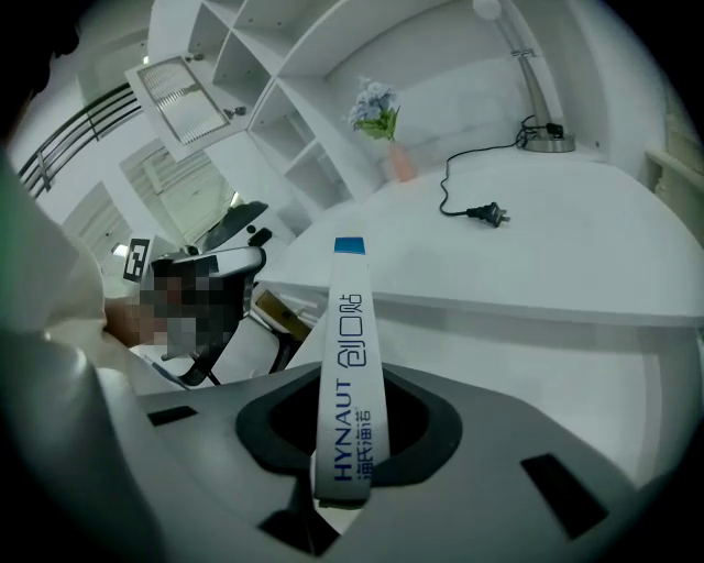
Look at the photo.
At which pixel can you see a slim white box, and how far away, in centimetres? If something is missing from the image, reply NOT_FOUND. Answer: (350, 352), 8.3 cm
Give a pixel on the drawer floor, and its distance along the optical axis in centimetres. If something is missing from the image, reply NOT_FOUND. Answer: NOT_FOUND
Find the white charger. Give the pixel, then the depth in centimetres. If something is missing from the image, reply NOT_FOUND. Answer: NOT_FOUND
